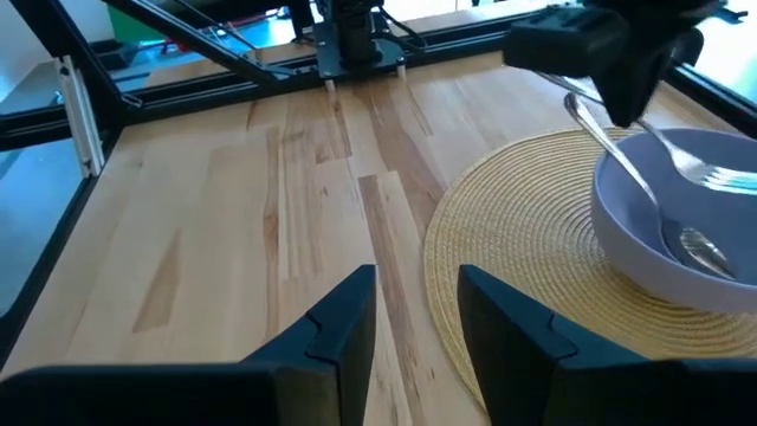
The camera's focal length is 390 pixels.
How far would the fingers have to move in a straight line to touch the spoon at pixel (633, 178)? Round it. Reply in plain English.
Measured from the fingertips, the spoon at pixel (633, 178) is 0.25 metres away.
